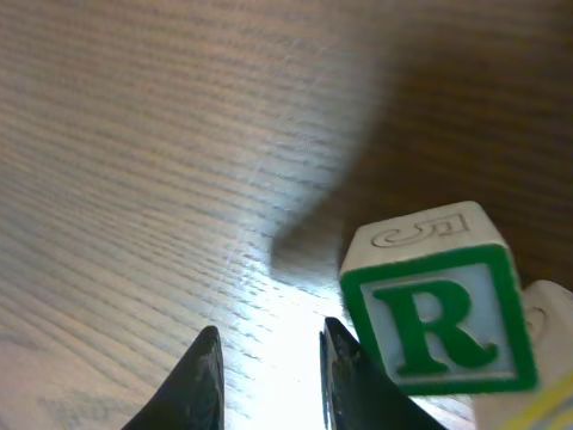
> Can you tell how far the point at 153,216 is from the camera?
12 cm or so.
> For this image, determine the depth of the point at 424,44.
Roughly 9 cm.
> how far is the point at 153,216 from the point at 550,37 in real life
Straight line: 11 cm.
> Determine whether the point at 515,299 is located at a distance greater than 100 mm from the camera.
No
